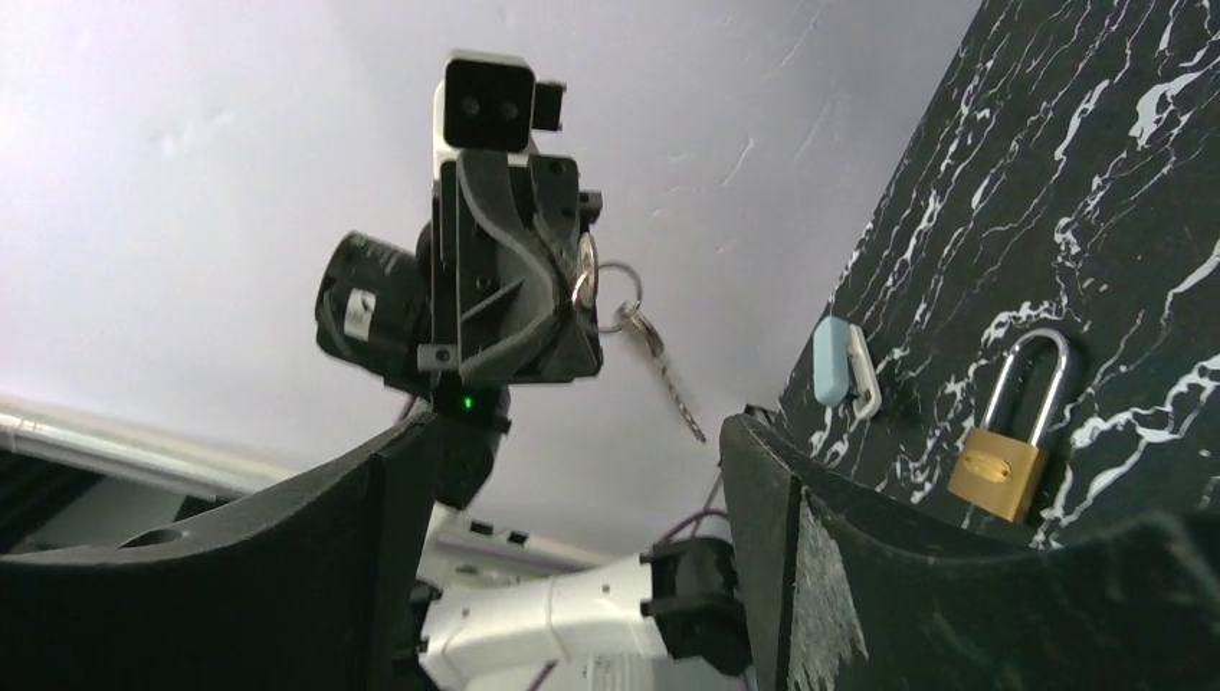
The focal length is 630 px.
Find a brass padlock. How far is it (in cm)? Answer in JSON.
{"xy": [1002, 461], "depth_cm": 36.8}
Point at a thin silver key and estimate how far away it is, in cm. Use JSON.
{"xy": [642, 330], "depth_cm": 71.3}
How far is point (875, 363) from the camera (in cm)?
55.4
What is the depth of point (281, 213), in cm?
67.5
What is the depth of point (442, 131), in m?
0.29
